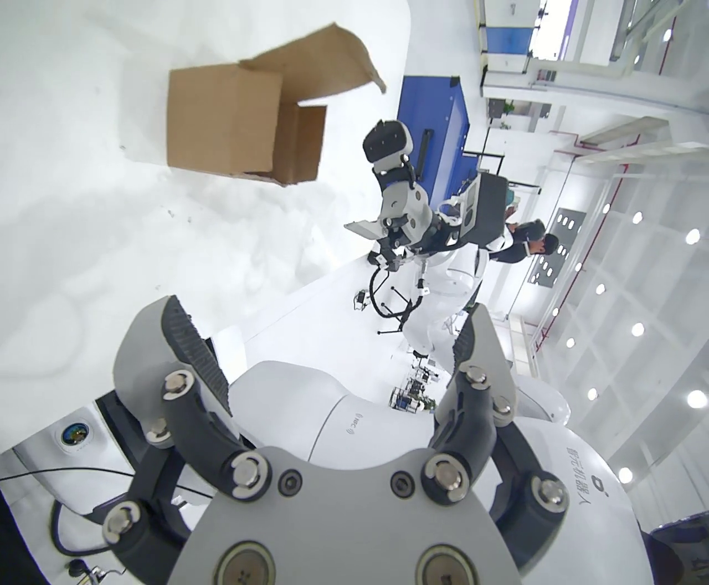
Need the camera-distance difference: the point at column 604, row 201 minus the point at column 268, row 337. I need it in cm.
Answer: 375.0
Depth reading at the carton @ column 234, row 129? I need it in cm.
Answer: 21.0
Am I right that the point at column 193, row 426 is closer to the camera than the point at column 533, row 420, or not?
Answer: Yes.
